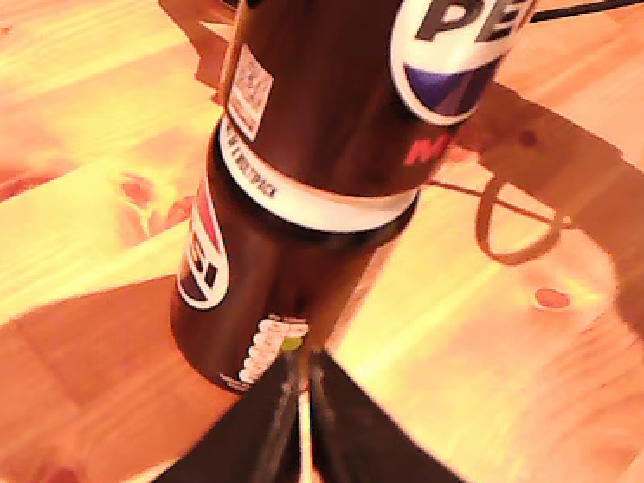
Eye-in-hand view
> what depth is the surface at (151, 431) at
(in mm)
271
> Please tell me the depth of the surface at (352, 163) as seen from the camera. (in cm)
18.6
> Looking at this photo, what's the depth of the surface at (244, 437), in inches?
4.0
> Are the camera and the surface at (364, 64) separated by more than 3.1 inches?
yep
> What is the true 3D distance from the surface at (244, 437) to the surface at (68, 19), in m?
0.335
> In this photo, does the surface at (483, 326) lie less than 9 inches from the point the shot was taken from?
nope
